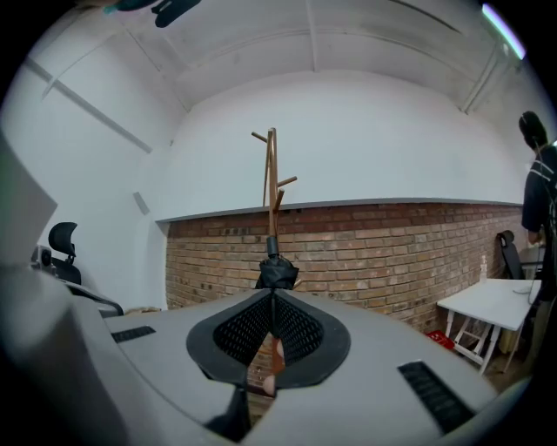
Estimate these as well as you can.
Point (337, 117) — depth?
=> about 0.790m
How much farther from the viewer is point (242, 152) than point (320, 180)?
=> about 0.168m
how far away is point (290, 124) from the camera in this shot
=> about 0.848m
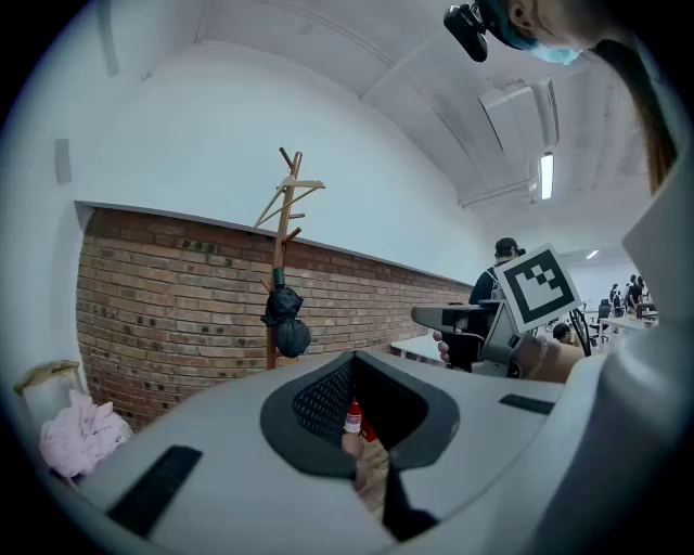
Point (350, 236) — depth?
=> about 1.024m
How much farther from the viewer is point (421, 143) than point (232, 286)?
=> about 1.134m
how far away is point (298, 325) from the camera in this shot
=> about 0.444m
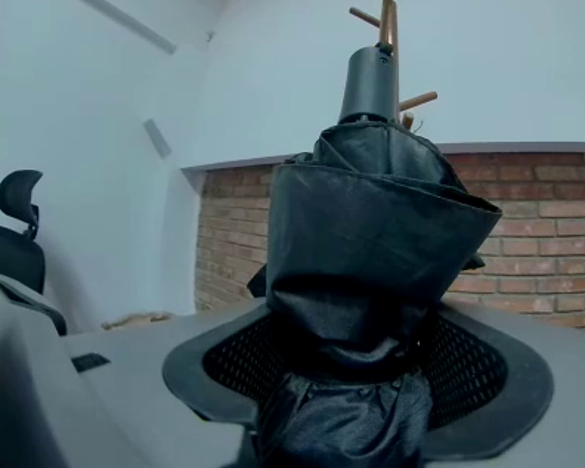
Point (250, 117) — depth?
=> about 0.889m
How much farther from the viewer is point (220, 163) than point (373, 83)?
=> about 0.900m
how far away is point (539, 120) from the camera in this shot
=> about 0.289m
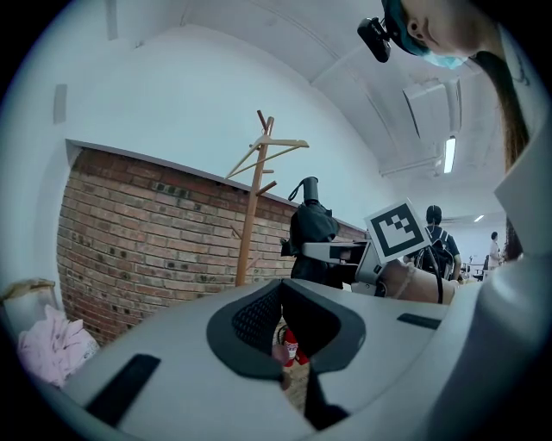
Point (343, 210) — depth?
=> about 1.295m
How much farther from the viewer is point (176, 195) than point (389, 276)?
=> about 0.474m
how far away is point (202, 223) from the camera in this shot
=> about 0.695m
